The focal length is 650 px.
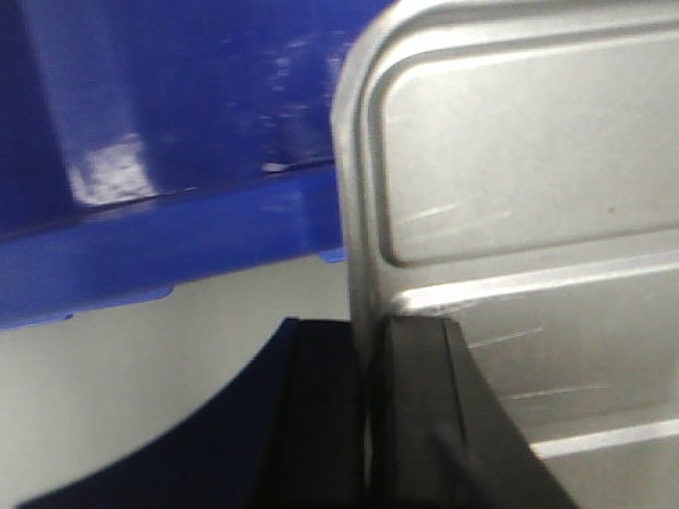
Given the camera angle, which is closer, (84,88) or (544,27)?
(544,27)

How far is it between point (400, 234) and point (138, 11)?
218mm

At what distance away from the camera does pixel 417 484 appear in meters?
0.073

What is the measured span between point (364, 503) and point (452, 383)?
23 mm

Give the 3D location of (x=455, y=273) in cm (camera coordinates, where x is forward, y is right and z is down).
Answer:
(12.3, 2.2, 0.3)

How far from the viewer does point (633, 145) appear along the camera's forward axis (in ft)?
0.382

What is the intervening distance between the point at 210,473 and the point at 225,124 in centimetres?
24.2

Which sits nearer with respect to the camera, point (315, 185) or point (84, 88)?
point (315, 185)

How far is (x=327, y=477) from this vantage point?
0.242ft

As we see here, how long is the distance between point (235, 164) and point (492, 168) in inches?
7.53

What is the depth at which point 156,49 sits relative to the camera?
0.289 m

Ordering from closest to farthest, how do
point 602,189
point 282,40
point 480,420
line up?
point 480,420
point 602,189
point 282,40

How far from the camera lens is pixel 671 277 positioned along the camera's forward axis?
0.126 m

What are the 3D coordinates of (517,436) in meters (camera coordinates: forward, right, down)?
(0.078, 0.021, 0.021)

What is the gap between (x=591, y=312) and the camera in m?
0.128

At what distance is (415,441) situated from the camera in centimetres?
7.8

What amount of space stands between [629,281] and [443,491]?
0.073m

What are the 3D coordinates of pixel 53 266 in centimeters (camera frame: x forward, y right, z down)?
(15.0, -6.4, 0.3)

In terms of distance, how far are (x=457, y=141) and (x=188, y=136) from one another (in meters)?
0.204

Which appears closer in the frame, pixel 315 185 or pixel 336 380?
pixel 336 380

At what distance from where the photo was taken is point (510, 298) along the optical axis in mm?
125

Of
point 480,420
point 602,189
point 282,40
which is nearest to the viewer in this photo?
point 480,420

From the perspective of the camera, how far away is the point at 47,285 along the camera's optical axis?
0.151 m
